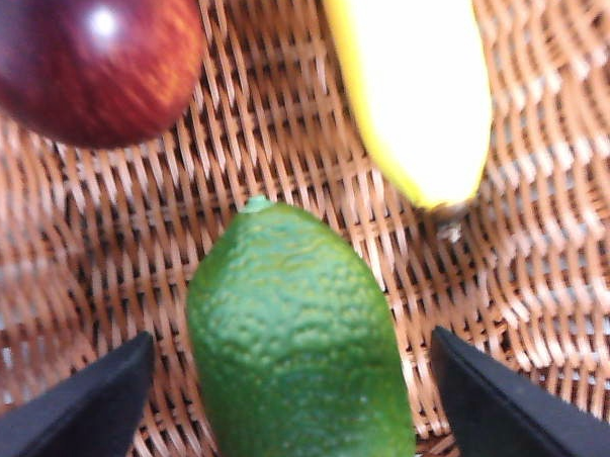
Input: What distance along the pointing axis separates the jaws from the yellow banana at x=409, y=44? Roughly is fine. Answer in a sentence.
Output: The remaining forward travel before the fingers are even with the yellow banana at x=409, y=44 is 1 inch.
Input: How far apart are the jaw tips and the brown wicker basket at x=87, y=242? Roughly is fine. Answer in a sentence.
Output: The gap between the jaw tips and the brown wicker basket at x=87, y=242 is about 3 inches.
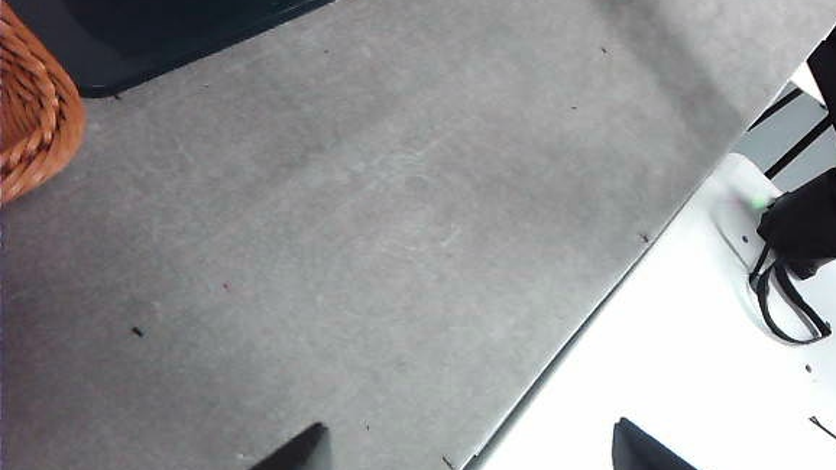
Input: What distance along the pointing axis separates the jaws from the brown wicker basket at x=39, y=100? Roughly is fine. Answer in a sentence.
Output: The remaining forward travel before the fingers are even with the brown wicker basket at x=39, y=100 is 6 inches.
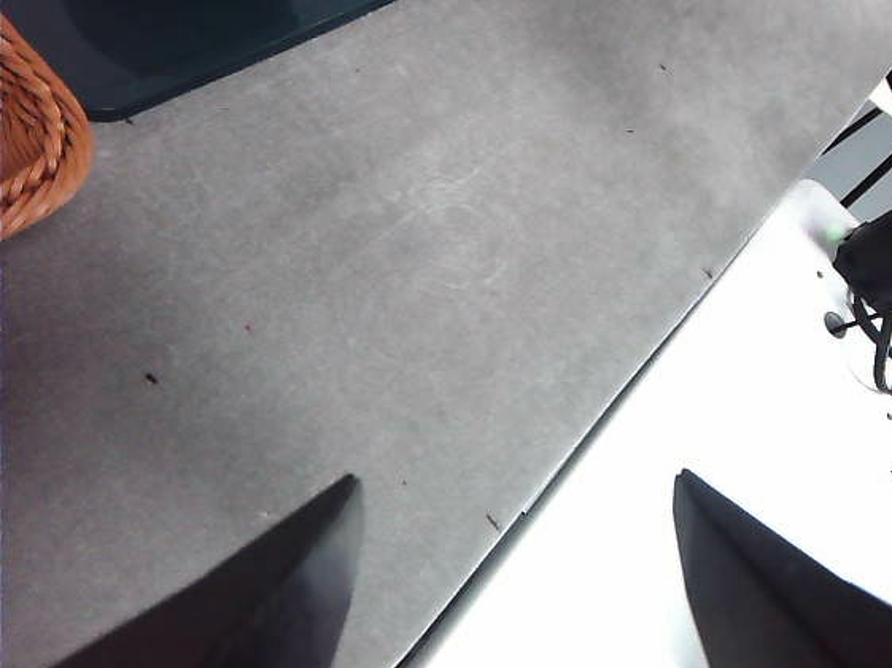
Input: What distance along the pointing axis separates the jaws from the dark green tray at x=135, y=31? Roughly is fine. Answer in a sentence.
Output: The remaining forward travel before the fingers are even with the dark green tray at x=135, y=31 is 10 inches.
